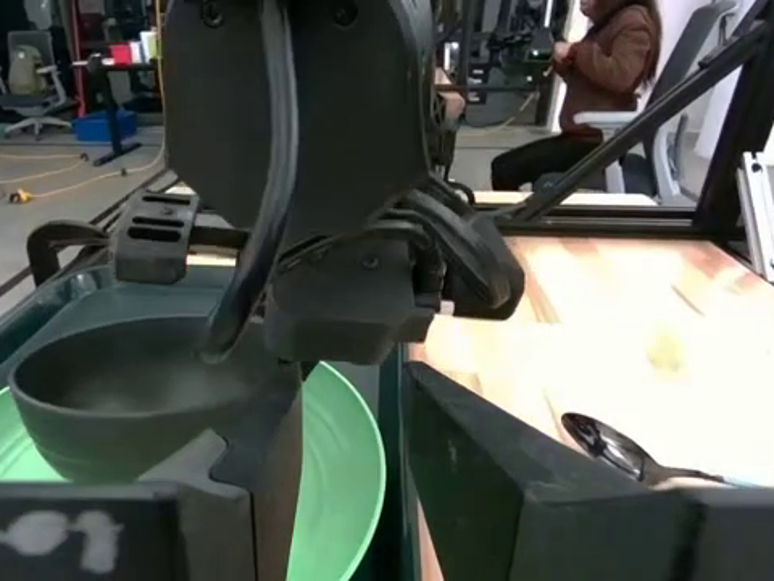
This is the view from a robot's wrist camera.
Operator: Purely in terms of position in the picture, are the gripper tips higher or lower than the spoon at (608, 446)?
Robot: Higher.
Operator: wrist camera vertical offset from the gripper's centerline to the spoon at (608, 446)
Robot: 136 millimetres down.
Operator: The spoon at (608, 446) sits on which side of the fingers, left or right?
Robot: Right.
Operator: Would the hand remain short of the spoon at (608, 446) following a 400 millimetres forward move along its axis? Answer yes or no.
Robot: No.
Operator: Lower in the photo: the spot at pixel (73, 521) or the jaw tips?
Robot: The spot at pixel (73, 521).
